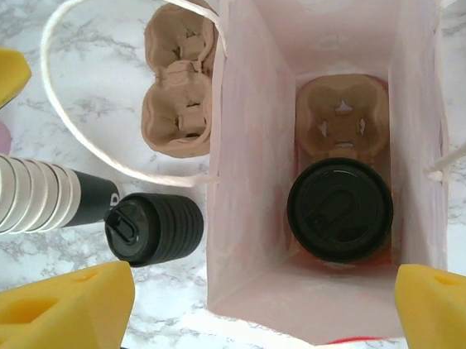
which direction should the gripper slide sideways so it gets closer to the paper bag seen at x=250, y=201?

left

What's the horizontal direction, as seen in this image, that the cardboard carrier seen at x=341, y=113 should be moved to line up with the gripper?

left

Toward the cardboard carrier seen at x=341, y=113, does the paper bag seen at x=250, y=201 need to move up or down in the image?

up

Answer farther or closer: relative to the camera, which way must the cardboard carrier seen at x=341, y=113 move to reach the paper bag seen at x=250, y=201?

closer

